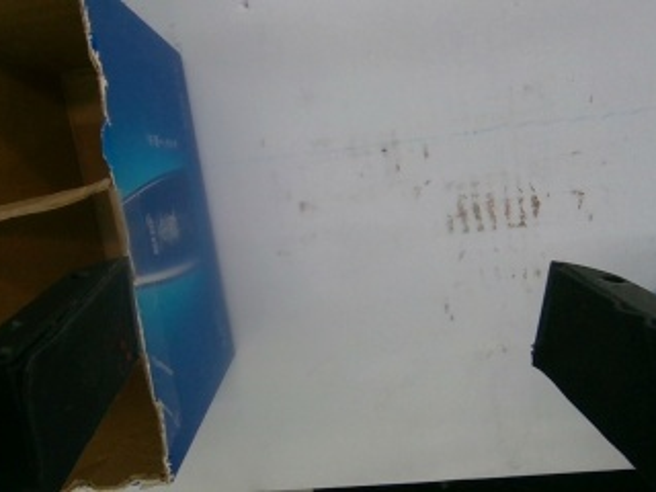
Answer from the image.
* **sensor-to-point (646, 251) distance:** 367 millimeters.
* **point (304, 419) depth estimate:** 389 millimeters.
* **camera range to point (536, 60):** 338 millimeters.
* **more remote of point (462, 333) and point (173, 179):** Point (462, 333).
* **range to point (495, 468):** 402 millimeters.
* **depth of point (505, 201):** 357 millimeters.
